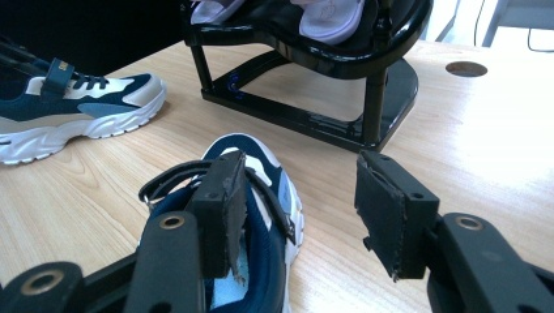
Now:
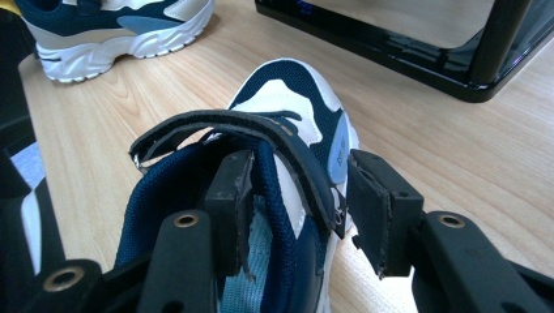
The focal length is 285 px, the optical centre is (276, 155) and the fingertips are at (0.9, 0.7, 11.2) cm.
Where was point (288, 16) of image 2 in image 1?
[229, 101]
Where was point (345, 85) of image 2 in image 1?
[281, 150]
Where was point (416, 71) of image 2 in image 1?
[329, 137]
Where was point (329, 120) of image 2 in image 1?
[275, 173]
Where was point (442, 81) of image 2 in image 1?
[347, 143]
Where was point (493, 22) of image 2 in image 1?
[367, 104]
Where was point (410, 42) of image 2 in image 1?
[323, 118]
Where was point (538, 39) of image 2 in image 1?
[400, 113]
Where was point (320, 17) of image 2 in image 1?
[256, 102]
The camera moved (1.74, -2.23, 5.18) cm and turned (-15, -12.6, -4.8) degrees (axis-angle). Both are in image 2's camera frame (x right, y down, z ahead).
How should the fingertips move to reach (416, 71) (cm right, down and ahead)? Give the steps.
Match in image 1: (329, 137)
Lens distortion: small
Without the rotation = (329, 137) rotated by (15, 12.6, 4.8) degrees = (408, 63)
Shift in x = 408 - 416 = -8 px, too small to triangulate
Depth by eye ≈ 21.5 cm
Right of the camera ≈ 10.6 cm
Down from the camera ≈ -6.5 cm
From the fingertips = (right, down, depth) - fingertips = (10.6, -6.5, 21.5) - (0.9, 0.7, 11.2) = (9.7, -7.2, 10.3) cm
Would closing now pinch that exact spot? no
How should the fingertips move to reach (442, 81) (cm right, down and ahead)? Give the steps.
Match in image 1: (347, 143)
Lens distortion: small
Without the rotation = (347, 143) rotated by (15, 12.6, 4.8) degrees = (428, 71)
Shift in x = 428 - 442 = -14 px
Pixels from centre = 428 - 276 = 152 px
Depth = (focal length × move right - pixels from centre × move ahead) / shift = (285 × 1.74 - 152 × 5.18) / (-14) = (495.9 - 787.36) / (-14) = -291.46 / (-14) = 20.8 cm
Right of the camera = (x - centre x) × depth / focal length = (442 - 276) × 20.8 / 285 = 12.1 cm
Down from the camera = (y - centre y) × depth / focal length = (81 - 155) × 20.8 / 285 = -5.4 cm
From the fingertips = (right, down, depth) - fingertips = (12.1, -5.4, 20.8) - (0.9, 0.7, 11.2) = (11.2, -6.1, 9.6) cm
Would closing now pinch that exact spot? no
